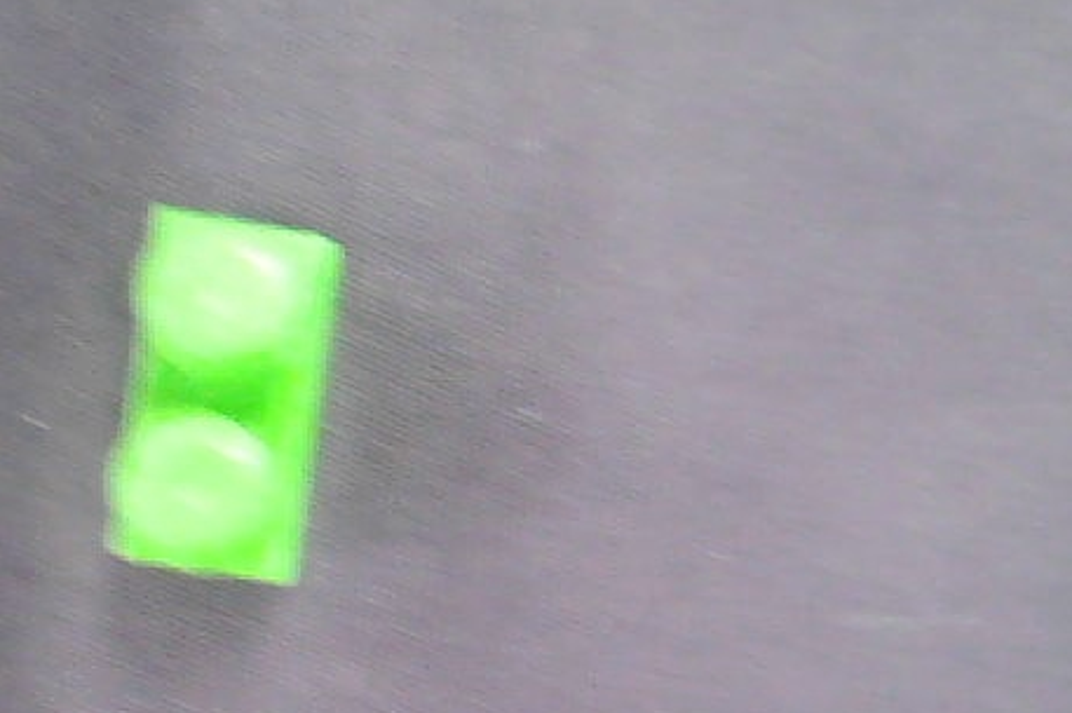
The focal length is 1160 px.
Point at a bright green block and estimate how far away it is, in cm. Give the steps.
Position in the image: (226, 395)
Endpoints: (196, 572), (247, 219)
Apparent span = √((247 − 196)² + (572 − 219)²) = 357 px
True span ≈ 6.4 cm
Distance from the camera = focal length × true span / apparent span = 1160 × 6.4 / 357 = 20.8 cm
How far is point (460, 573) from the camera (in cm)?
24.9
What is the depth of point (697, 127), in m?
0.241
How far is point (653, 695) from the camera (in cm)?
25.0
